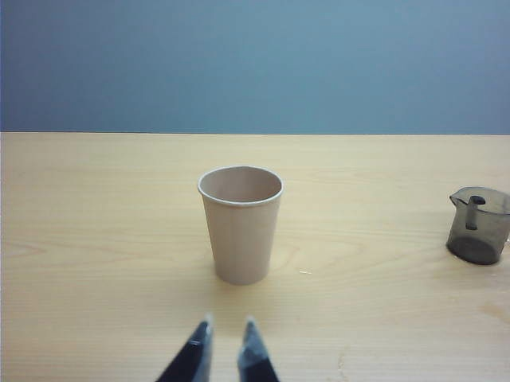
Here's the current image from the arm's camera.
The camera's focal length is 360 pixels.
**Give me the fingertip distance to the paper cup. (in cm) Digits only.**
20.2

